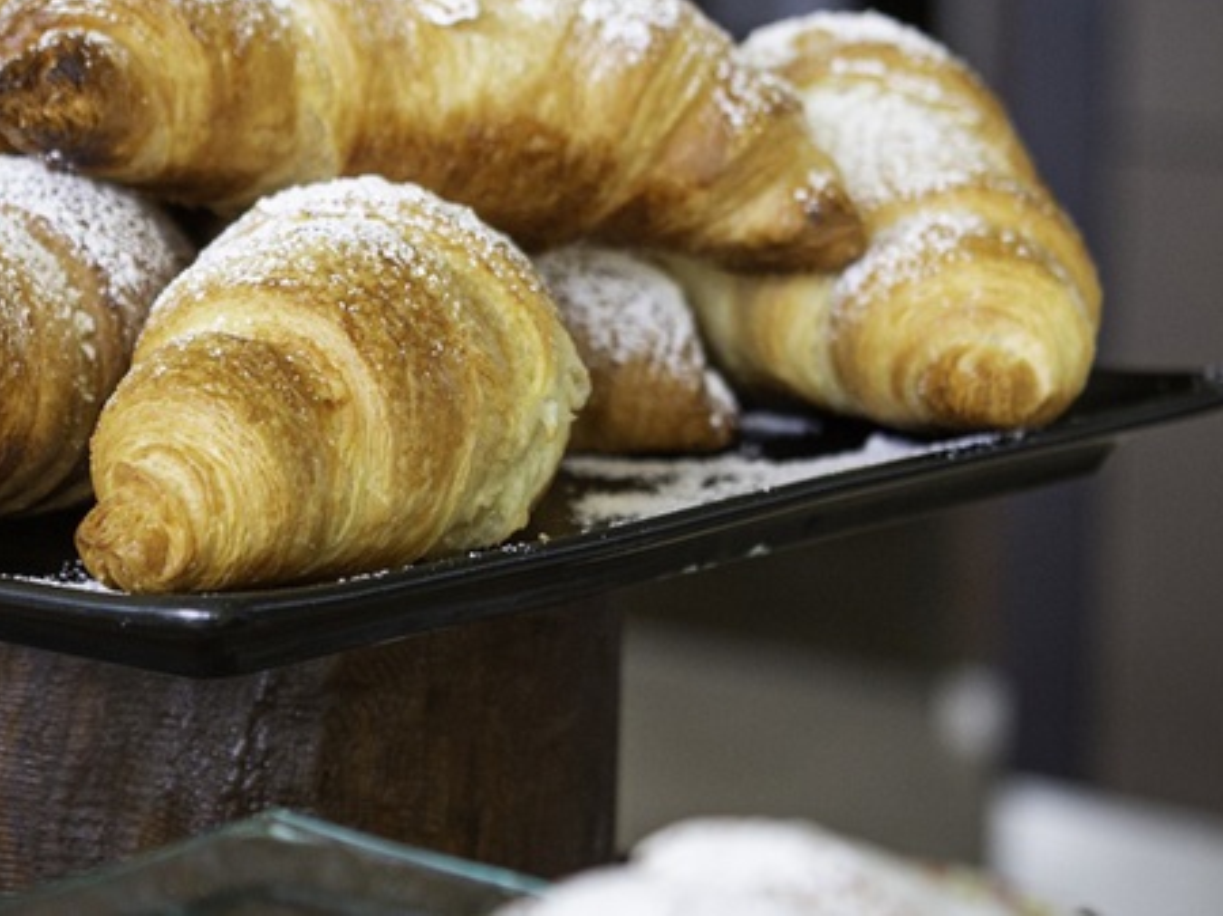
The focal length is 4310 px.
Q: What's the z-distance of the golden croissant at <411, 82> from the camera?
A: 71.1 cm
